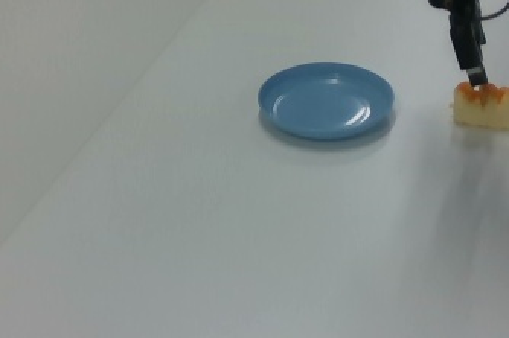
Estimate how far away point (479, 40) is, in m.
1.187
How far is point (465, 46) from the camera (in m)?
1.164
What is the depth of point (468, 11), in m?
1.174
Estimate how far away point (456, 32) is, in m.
1.157
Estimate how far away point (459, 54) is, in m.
1.172
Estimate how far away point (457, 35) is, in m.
1.161
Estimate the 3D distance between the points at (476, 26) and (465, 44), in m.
0.042
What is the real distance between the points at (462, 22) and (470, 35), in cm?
2.5
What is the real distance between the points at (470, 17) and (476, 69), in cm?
6.8
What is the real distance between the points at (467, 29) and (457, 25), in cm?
1.9
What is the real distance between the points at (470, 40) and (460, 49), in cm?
1.6
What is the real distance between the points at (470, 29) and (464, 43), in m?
0.024
